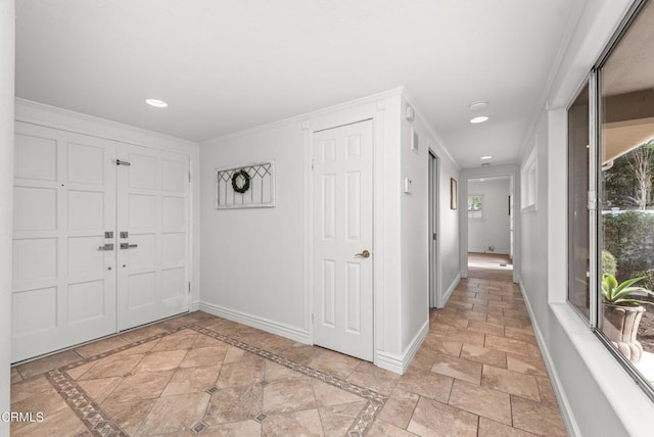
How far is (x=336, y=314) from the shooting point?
2.76 meters

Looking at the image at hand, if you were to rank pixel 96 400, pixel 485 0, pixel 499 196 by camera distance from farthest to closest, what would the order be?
pixel 499 196 > pixel 96 400 > pixel 485 0

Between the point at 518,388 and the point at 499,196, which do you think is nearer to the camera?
the point at 518,388

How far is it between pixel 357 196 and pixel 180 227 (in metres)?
2.54

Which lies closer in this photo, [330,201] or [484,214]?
[330,201]

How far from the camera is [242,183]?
11.5 ft

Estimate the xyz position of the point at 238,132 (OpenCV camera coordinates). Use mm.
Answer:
(-1065, -1040, 3514)

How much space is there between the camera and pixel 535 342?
116 inches

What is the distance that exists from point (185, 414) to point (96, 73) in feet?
8.01

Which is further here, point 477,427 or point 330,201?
point 330,201

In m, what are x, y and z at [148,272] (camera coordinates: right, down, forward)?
(-2.15, 0.65, 3.52)

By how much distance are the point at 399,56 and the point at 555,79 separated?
1117mm

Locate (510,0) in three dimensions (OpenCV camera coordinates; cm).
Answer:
(87, -104, 139)

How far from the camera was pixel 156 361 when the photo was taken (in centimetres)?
260

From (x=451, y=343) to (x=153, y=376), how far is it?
8.91 feet

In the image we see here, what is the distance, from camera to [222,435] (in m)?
1.72

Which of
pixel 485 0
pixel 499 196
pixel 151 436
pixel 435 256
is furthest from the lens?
pixel 499 196

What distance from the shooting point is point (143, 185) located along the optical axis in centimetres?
347

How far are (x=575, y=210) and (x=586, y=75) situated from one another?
2.87ft

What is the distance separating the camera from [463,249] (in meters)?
5.97

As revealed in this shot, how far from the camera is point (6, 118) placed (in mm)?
943

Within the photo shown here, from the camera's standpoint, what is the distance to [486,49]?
1791mm

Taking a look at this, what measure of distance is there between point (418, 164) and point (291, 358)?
2.21 metres
